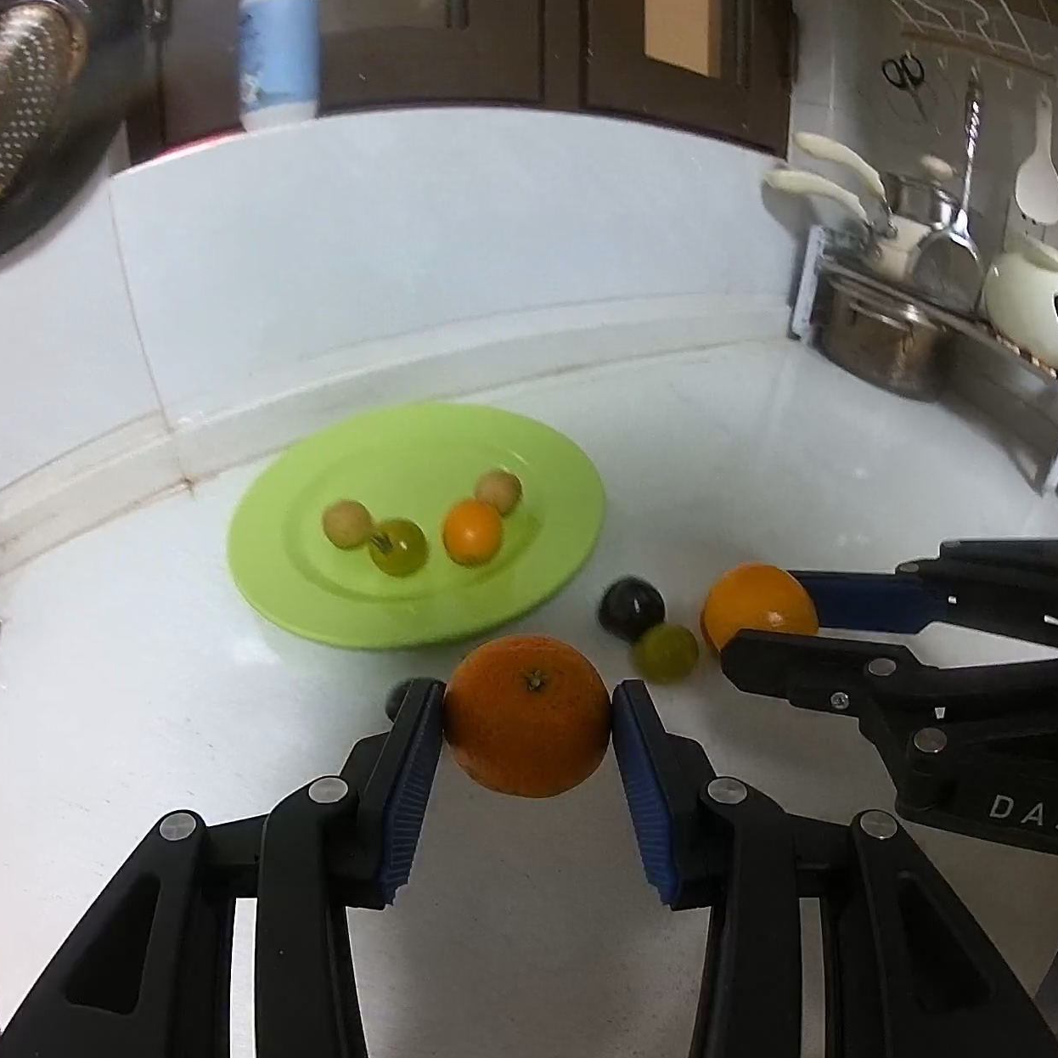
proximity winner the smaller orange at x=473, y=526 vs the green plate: the smaller orange
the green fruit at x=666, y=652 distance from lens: 0.20 m
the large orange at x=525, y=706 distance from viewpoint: 0.11 m
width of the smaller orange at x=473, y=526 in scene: 0.03 m
